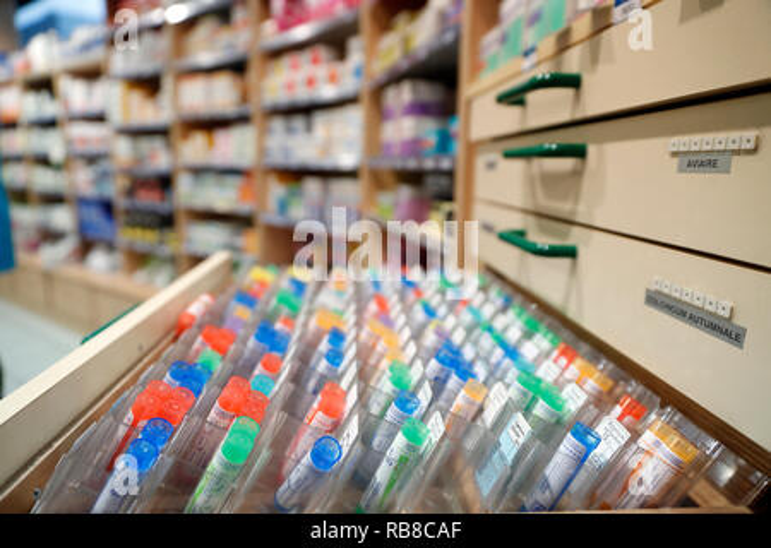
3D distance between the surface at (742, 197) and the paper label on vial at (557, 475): 17.4 cm
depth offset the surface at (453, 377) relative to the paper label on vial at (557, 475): 8.5 cm
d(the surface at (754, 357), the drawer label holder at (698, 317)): 4.1 cm
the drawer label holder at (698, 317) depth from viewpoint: 33.1 cm
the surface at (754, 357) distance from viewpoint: 29.5 cm
